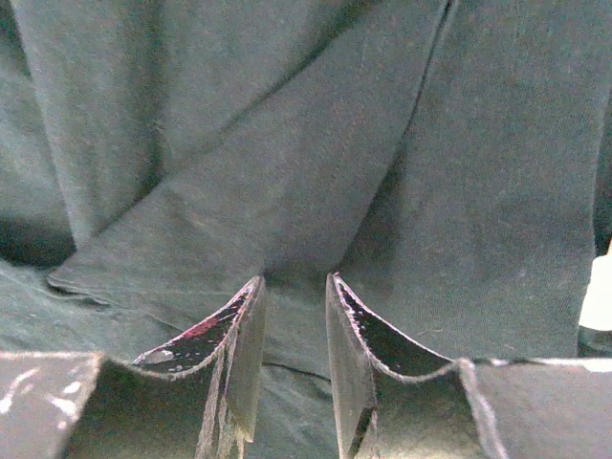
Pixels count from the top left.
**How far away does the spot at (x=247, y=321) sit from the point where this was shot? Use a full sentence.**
The camera is separated from the spot at (x=247, y=321) by 3.9 inches.

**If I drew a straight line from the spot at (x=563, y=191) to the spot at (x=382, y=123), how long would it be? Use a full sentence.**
The 3D distance between the spot at (x=563, y=191) and the spot at (x=382, y=123) comes to 2.6 inches.

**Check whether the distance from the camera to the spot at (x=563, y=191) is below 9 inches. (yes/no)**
Yes

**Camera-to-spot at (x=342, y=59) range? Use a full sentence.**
The photo places the spot at (x=342, y=59) at a depth of 4.9 inches.

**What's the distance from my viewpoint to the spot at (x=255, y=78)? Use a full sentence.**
The distance between the lens and the spot at (x=255, y=78) is 5.3 inches.

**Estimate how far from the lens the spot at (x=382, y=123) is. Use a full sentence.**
Measured from the camera, the spot at (x=382, y=123) is 5.1 inches away.

